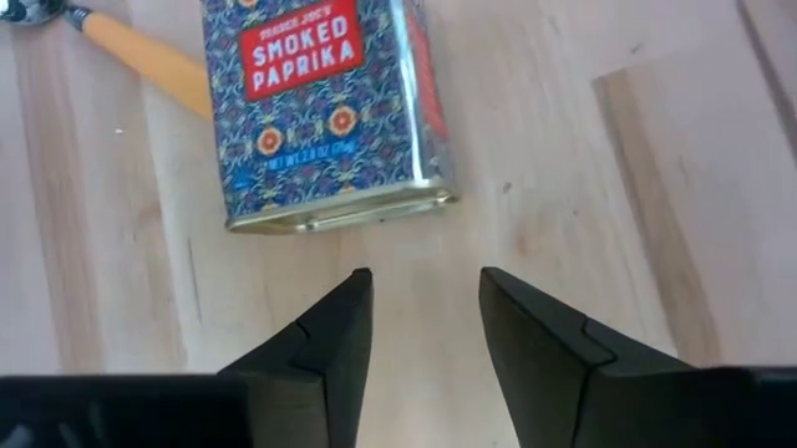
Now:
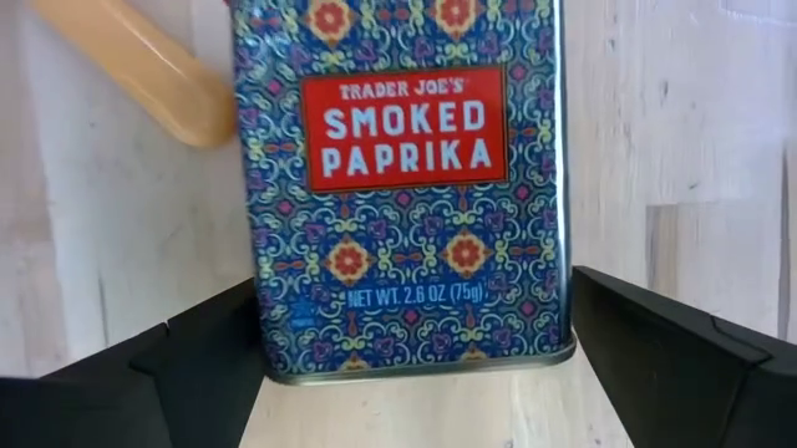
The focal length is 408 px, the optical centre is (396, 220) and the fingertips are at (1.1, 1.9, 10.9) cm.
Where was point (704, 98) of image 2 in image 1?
out of view
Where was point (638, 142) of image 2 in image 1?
[564, 27]
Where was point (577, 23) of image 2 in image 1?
out of view
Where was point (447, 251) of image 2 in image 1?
[329, 122]
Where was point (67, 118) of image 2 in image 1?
[164, 137]
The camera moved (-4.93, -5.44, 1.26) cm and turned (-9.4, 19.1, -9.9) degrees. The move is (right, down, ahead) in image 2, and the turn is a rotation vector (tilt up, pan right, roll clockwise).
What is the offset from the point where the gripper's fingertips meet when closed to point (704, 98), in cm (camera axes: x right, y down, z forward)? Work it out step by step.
In image 1: out of view, so can't triangulate
Estimated depth ≈ 12.0 cm
Right of the camera = (x − centre x) × depth ÷ focal length = (704 − 396) × 12.0 ÷ 408 = 9.1 cm
Down from the camera = (y − centre y) × depth ÷ focal length = (98 − 220) × 12.0 ÷ 408 = -3.6 cm
Offset = (right, down, depth) − fingertips = (9.1, -3.6, 12.0) − (1.1, 1.9, 10.9) = (8.0, -5.5, 1.1) cm
If I closed now, would that point be between the fingertips? no
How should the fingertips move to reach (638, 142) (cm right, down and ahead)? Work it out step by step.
In image 1: (564, 27)
Lens distortion: small
With the camera's turn undone = (564, 27) rotated by (9.4, -19.1, 9.9) degrees = (463, -18)
Disparity in x = 463 − 638 = -175 px
Pixels from centre = 463 − 396 = 67 px
Depth = (focal length × move right − pixels from centre × move ahead) ÷ disparity = (408 × (-4.93) − 67 × 1.26) ÷ (-175) = (-2011.44 − 84.42) ÷ (-175) = -2095.86 ÷ (-175) = 12.0 cm
Right of the camera = (x − centre x) × depth ÷ focal length = (638 − 396) × 12.0 ÷ 408 = 7.1 cm
Down from the camera = (y − centre y) × depth ÷ focal length = (142 − 220) × 12.0 ÷ 408 = -2.3 cm
Offset = (right, down, depth) − fingertips = (7.1, -2.3, 12.0) − (1.1, 1.9, 10.9) = (6.0, -4.2, 1.1) cm
If I closed now, would that point be between the fingertips? no
